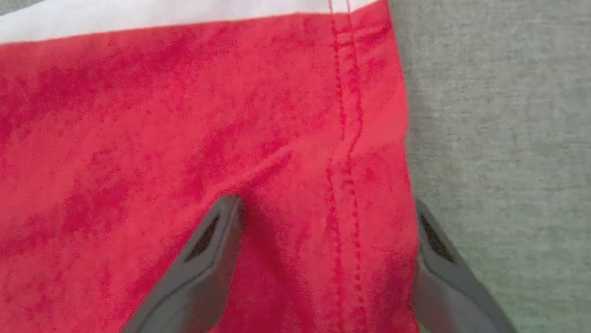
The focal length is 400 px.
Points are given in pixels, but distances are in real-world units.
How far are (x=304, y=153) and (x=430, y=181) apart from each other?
3.7cm

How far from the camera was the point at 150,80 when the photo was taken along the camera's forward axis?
0.146m

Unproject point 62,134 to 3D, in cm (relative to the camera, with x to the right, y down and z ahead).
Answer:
(-8.1, -1.1, 14.7)

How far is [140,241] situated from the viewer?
0.128m

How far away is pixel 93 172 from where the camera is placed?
0.138 m

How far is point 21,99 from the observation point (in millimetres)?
153

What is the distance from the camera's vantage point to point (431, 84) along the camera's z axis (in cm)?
12.1

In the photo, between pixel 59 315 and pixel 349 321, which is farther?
pixel 59 315

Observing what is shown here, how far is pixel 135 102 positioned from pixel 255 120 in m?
0.045

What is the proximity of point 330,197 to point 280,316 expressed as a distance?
0.036 metres

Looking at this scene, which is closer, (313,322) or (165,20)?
(313,322)

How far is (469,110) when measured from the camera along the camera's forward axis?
0.377 ft

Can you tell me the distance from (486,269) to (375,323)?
32 millimetres

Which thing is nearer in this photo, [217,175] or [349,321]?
[349,321]

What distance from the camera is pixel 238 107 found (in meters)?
0.134

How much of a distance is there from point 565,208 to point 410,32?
0.231 ft

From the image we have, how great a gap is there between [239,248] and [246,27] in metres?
0.078

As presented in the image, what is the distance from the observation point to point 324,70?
130 mm

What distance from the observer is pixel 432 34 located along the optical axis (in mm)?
128

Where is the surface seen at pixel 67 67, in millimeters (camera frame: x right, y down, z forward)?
(-82, -35, 152)

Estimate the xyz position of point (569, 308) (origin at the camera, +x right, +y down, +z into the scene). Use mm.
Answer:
(67, 35, 92)
